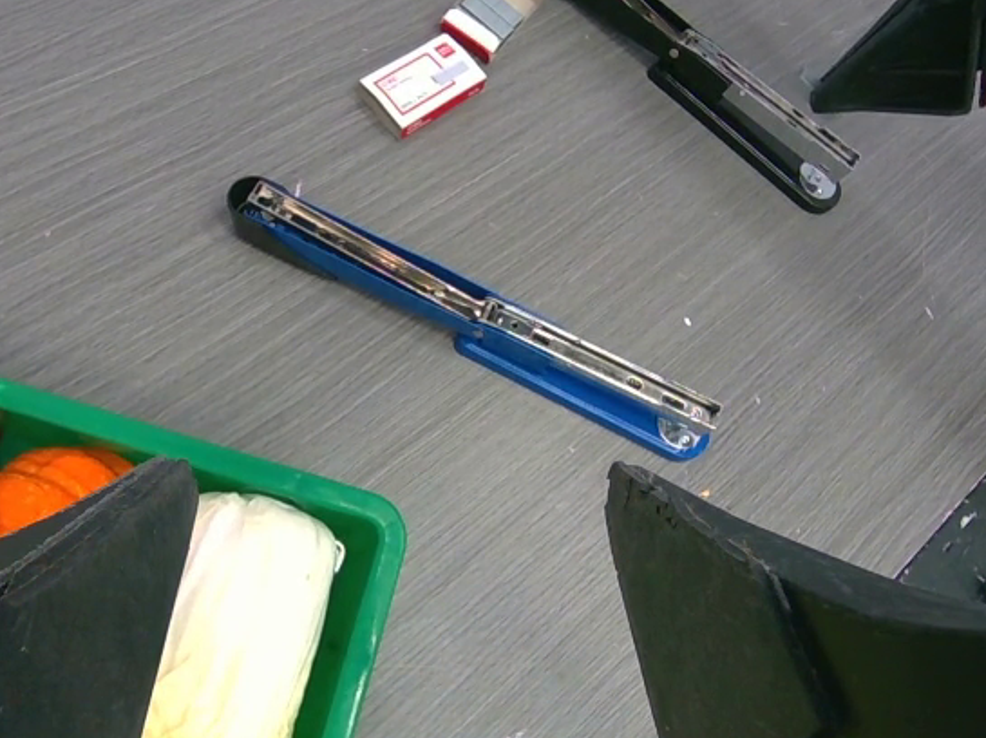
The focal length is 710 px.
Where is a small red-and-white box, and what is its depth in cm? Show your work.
Pixel: (422, 85)
Endpoints: (406, 55), (443, 113)
Size in pixels = sqrt((443 - 406)^2 + (113 - 55)^2) = 69 px
Physical size: about 4.2 cm
Distance from the camera = focal length * physical size / size in pixels = 710 * 4.2 / 69 = 43.2 cm
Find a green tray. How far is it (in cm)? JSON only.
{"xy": [33, 416], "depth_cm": 27.1}
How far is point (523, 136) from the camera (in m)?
0.43
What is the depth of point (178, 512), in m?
0.14
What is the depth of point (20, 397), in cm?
27.1
